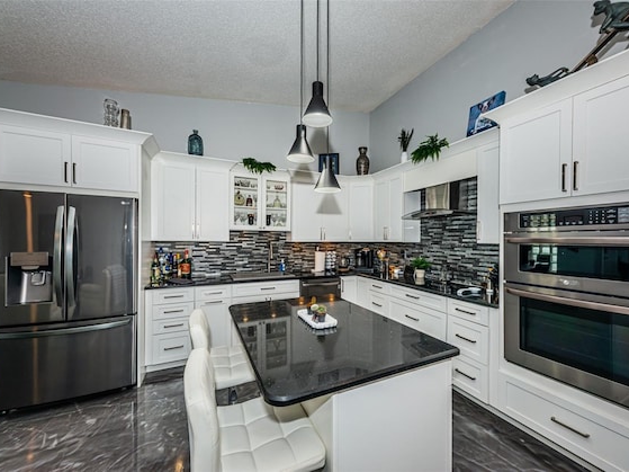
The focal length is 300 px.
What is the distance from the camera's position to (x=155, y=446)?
2086mm

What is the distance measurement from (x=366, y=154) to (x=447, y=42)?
6.49 feet

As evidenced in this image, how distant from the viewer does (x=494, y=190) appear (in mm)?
2471

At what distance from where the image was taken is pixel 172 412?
2.48 m

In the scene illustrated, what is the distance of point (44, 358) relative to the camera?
2555 mm

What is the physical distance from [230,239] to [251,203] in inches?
21.9

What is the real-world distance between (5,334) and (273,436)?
2.52 m

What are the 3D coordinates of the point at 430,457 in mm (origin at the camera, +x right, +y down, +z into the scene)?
(565, 1076, 1438)

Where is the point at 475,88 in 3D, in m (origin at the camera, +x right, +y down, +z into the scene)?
(1.62, -1.48, 2.95)

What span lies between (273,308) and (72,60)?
3.30 meters

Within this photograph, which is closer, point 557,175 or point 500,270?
point 557,175

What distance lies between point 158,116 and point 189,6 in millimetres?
1763

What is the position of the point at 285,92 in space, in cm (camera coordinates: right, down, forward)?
(-38, -189, 400)

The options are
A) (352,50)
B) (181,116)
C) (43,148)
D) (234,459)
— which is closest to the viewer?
(234,459)

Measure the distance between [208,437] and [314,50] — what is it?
329 cm

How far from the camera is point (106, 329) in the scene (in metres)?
2.74

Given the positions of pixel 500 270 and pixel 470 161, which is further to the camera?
pixel 470 161

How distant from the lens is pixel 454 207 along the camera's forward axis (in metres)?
2.89

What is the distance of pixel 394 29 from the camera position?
9.04 ft

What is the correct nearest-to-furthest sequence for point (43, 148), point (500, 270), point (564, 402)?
point (564, 402)
point (500, 270)
point (43, 148)

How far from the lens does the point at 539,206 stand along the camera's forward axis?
6.39 feet

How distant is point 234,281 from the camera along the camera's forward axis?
355 centimetres

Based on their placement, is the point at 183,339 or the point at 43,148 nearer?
the point at 43,148
